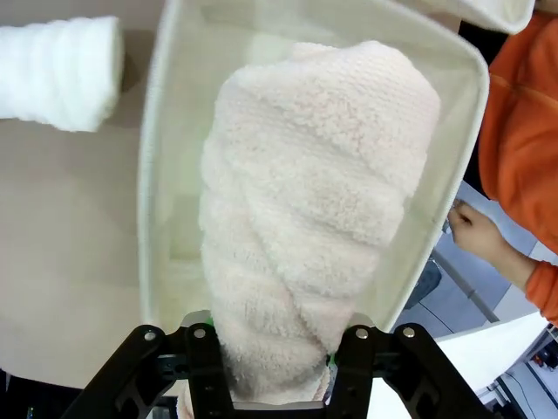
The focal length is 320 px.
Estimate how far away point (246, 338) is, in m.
0.097
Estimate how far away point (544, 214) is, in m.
0.337
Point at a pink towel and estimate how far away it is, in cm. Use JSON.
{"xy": [314, 218], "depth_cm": 8.5}
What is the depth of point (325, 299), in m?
0.093
